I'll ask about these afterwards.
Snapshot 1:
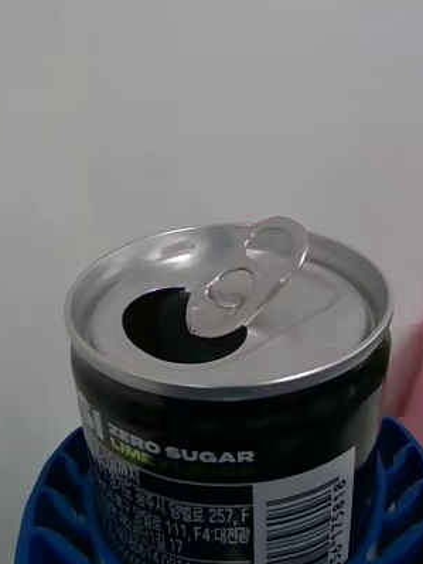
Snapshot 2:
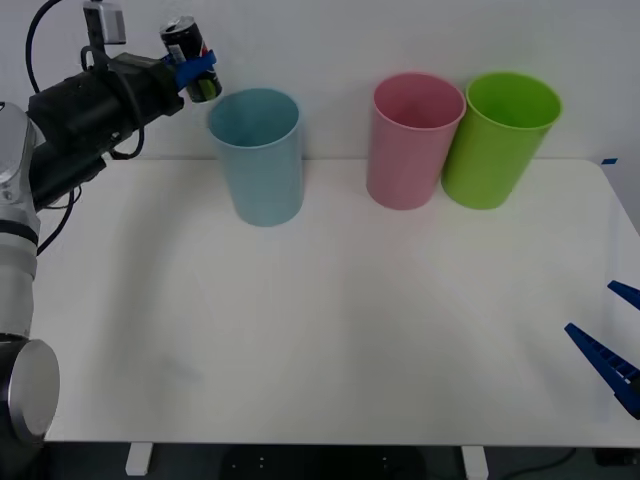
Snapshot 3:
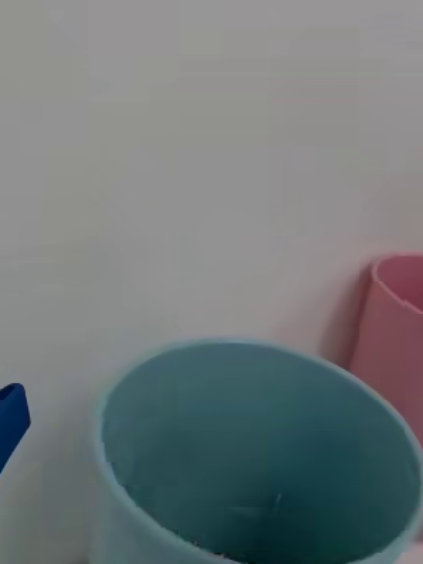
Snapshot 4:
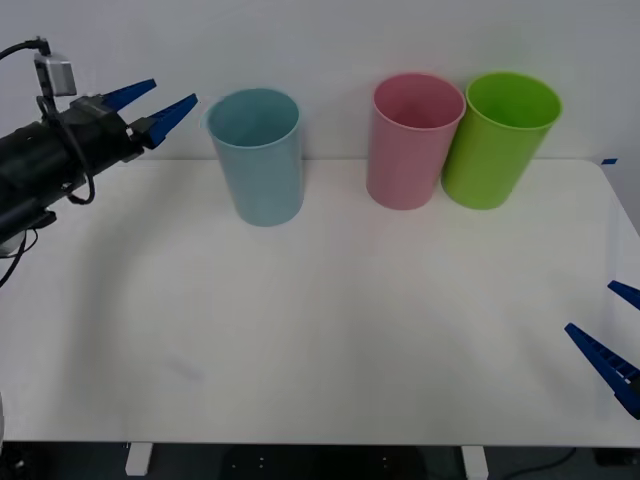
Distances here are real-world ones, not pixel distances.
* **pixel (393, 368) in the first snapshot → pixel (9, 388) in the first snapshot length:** 313 millimeters
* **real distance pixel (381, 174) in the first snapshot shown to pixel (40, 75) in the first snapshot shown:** 223 millimeters
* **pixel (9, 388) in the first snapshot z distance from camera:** 279 millimeters
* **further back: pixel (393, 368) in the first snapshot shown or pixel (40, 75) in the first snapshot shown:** pixel (393, 368) in the first snapshot shown
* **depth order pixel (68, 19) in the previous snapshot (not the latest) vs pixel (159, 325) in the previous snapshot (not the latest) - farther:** pixel (159, 325) in the previous snapshot (not the latest)
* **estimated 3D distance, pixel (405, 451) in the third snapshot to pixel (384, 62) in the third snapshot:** 306 millimeters
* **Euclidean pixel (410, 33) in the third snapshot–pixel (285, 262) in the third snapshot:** 219 millimeters
